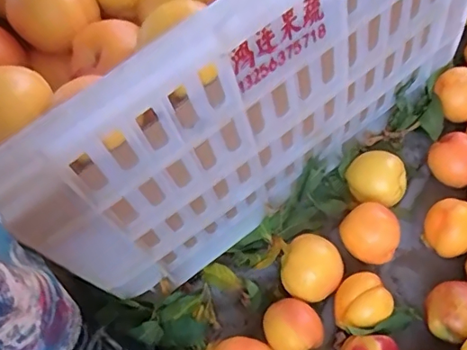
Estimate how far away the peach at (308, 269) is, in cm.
52.8
